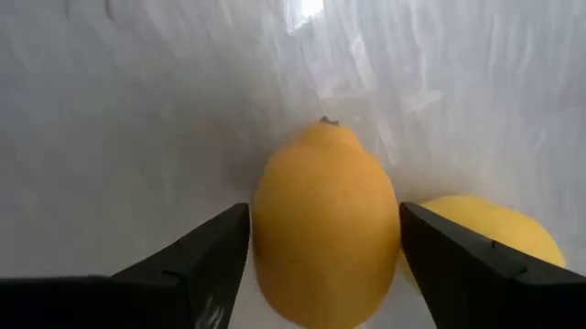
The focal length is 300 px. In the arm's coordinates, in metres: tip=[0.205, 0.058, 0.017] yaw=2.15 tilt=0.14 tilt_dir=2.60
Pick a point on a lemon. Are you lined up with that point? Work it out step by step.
Lemon: at (325, 224)
Spot straight below the gripper: (325, 216)
Error right in the image ≈ -0.006 m
Error up in the image ≈ 0.010 m (as if seen from straight overhead; perspective puts the point's pixel below the landing spot)
Image right, in the arm's axes = (cos(yaw), sin(yaw)) = (cos(2.15), sin(2.15)) = (-0.547, 0.837)
Image up, in the arm's axes = (-sin(yaw), cos(yaw)) = (-0.837, -0.547)
Move = error right × image right + error up × image up = -0.006 × (-0.547, 0.837) + 0.010 × (-0.837, -0.547) = (-0.005, -0.010) m
New position = tip + move = (0.205, 0.058) + (-0.005, -0.010) = (0.200, 0.048) m
Distance to move = √((-0.005)² + (-0.010)²) = 0.011 m
Lined up (within 0.02 m)? 0.011 < 0.02, so yes
